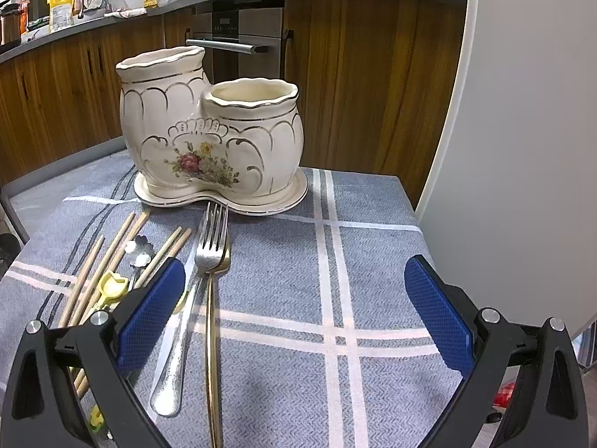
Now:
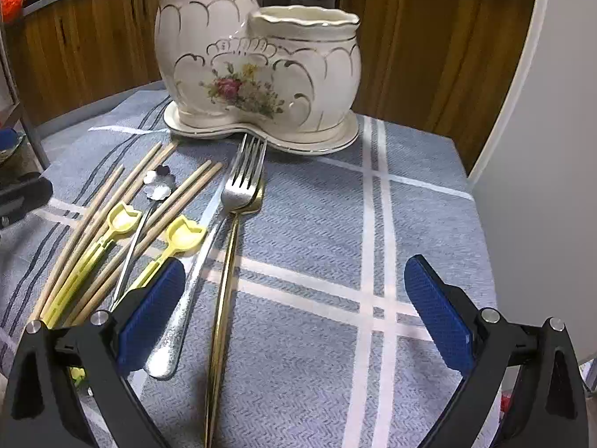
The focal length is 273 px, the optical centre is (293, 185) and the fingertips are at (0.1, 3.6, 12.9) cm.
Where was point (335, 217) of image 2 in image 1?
[294, 266]
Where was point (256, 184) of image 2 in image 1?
[223, 246]
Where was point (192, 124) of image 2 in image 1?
[161, 195]
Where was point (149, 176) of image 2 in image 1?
[130, 246]
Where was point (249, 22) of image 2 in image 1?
[202, 103]
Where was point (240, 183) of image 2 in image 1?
[209, 246]
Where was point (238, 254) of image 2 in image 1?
[216, 307]
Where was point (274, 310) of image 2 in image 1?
[253, 349]
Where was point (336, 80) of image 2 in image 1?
[282, 149]
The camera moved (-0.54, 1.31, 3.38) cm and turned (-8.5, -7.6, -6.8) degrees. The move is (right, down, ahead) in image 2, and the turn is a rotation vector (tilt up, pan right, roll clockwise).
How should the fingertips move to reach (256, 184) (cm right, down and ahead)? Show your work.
Match in image 1: (223, 246)
Lens distortion: too large to triangulate
Estimated depth ≈ 20.1 cm
Right of the camera = (x - centre x) * depth / focal length = (256 - 293) * 20.1 / 273 = -2.7 cm
Down from the camera = (y - centre y) * depth / focal length = (184 - 185) * 20.1 / 273 = -0.1 cm
Offset = (right, down, depth) - fingertips = (-2.7, -0.1, 20.1) - (0.1, 3.6, 12.9) = (-2.8, -3.7, 7.2) cm
Between the fingers? no
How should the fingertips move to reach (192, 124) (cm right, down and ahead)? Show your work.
Match in image 1: (161, 195)
Lens distortion: too large to triangulate
Estimated depth ≈ 22.9 cm
Right of the camera ≈ -9.0 cm
Down from the camera ≈ -5.5 cm
Offset = (right, down, depth) - fingertips = (-9.0, -5.5, 22.9) - (0.1, 3.6, 12.9) = (-9.1, -9.1, 10.0) cm
Between the fingers? no
